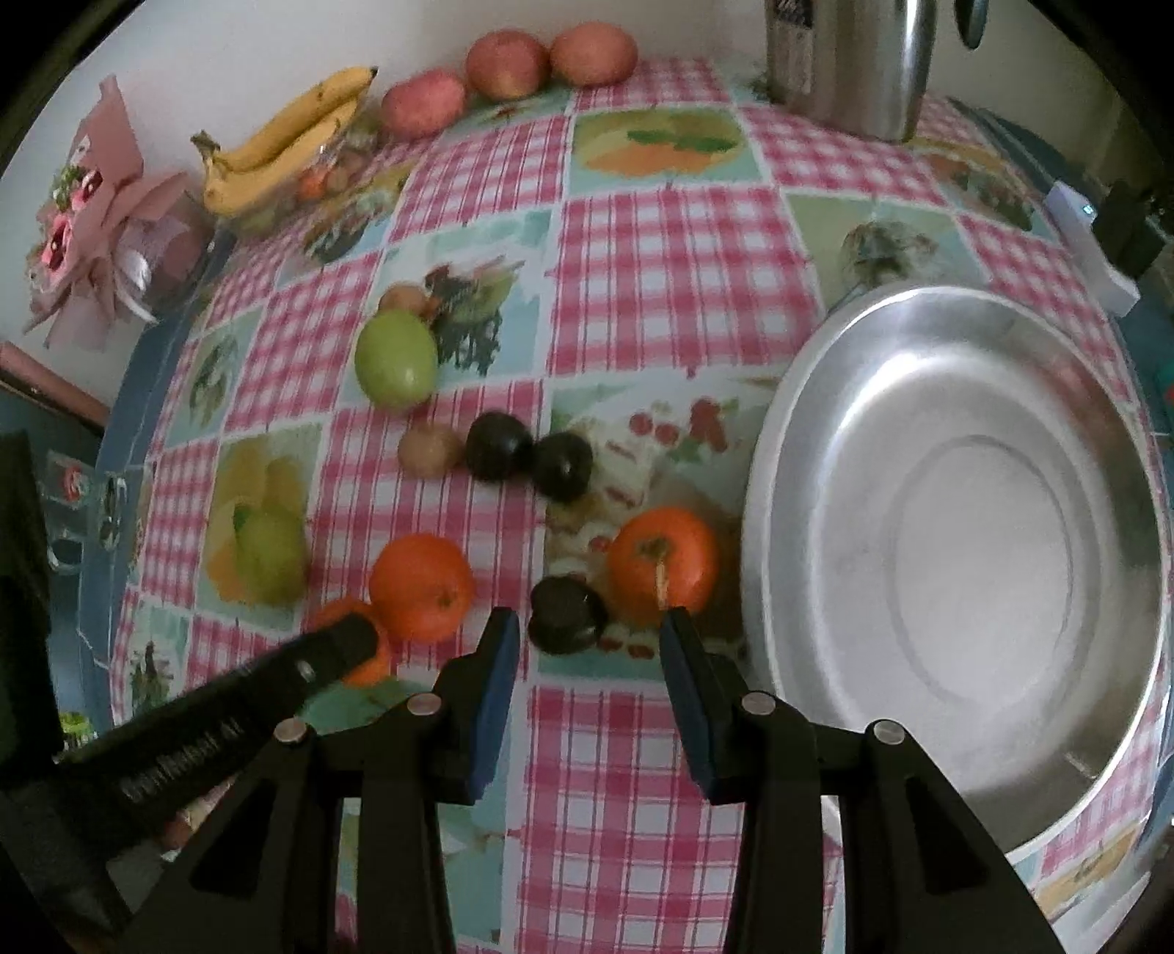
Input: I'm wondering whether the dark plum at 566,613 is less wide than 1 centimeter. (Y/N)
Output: N
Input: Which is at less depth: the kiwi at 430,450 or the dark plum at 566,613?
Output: I'd say the dark plum.
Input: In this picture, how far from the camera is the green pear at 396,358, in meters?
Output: I'd say 0.170 meters.
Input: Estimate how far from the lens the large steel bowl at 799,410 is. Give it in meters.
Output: Close to 0.129 meters.
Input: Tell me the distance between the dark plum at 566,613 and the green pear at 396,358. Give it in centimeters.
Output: That's roughly 12.4 centimeters.
